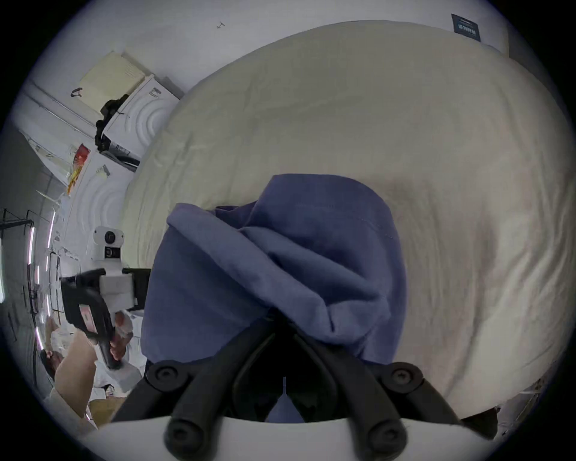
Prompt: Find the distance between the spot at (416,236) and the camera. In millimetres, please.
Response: The camera is 92 mm from the spot at (416,236).

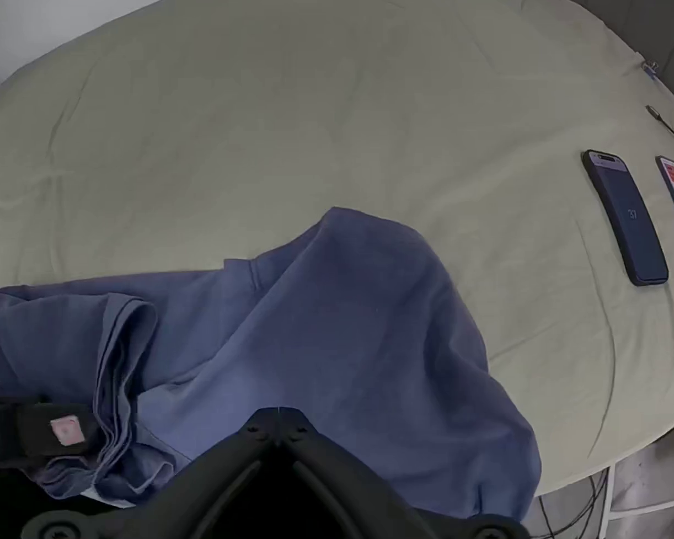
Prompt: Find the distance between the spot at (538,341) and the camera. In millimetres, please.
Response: The camera is 189 mm from the spot at (538,341).

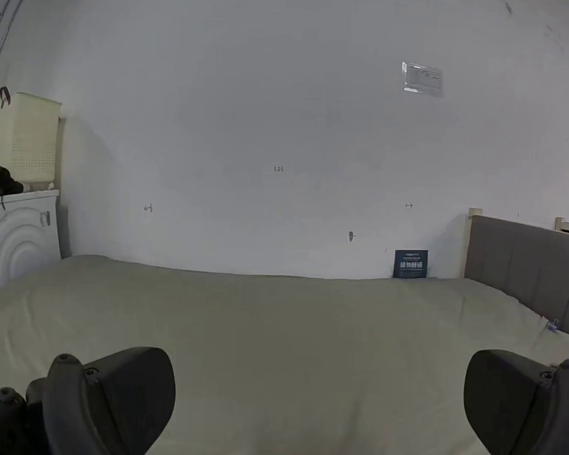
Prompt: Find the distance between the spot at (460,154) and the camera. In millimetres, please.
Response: The camera is 1049 mm from the spot at (460,154).

